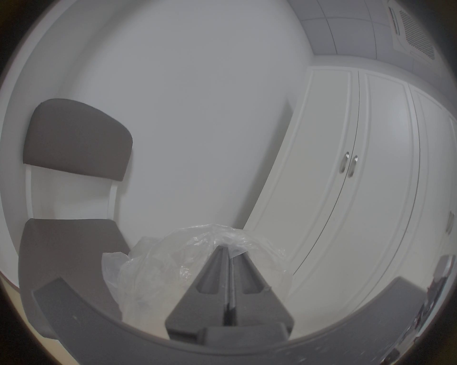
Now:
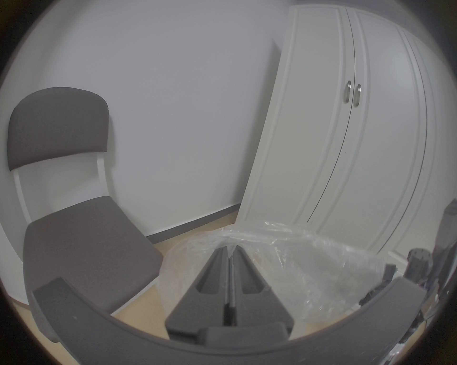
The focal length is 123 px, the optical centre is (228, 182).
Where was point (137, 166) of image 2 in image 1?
[145, 199]
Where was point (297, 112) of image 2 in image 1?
[297, 176]
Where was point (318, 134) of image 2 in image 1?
[312, 198]
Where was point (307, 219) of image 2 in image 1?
[292, 273]
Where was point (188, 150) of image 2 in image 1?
[193, 193]
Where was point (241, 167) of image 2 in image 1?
[239, 212]
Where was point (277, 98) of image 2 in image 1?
[281, 160]
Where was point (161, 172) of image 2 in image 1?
[166, 208]
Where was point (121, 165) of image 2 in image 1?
[131, 195]
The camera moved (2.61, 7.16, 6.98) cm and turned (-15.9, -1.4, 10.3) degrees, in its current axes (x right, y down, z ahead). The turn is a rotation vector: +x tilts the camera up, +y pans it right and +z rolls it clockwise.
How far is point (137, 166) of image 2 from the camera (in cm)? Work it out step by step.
Match in image 1: (145, 199)
Lens distortion: too large to triangulate
Estimated depth ≈ 44.9 cm
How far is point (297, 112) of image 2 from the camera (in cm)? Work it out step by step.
Match in image 1: (297, 176)
Lens distortion: too large to triangulate
Estimated depth ≈ 48.3 cm
